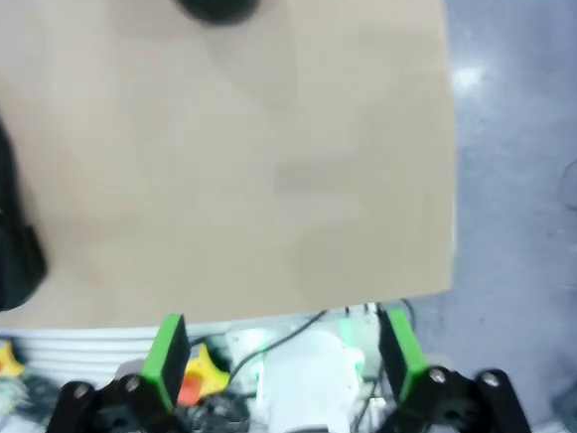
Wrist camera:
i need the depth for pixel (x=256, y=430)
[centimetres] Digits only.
63.3
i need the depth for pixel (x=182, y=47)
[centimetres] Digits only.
28.2
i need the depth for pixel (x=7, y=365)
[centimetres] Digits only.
55.8
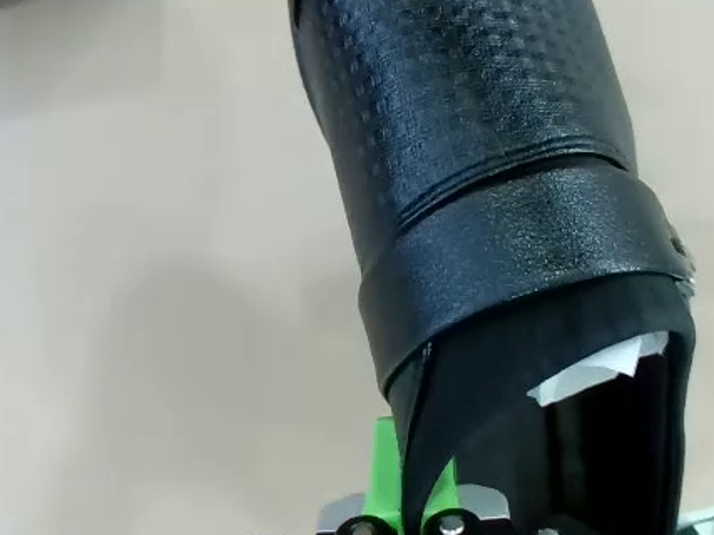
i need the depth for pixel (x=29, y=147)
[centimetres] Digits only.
31.8
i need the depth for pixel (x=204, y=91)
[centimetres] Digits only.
30.9
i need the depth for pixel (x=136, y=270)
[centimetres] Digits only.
33.1
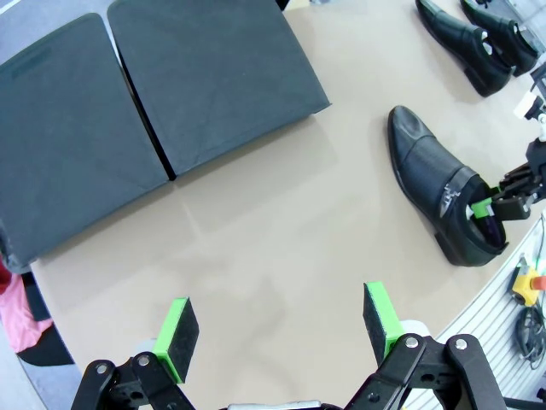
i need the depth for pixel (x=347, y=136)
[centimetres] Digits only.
44.5
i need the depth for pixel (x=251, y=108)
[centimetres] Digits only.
35.1
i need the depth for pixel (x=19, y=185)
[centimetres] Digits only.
27.6
